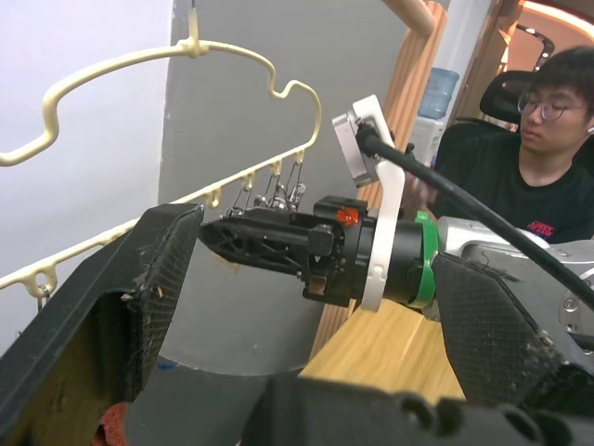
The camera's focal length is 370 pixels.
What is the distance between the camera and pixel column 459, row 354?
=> 3.6 inches.
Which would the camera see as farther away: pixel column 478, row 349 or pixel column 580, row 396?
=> Pixel column 478, row 349.
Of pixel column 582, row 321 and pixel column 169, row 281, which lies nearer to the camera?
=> Pixel column 169, row 281.
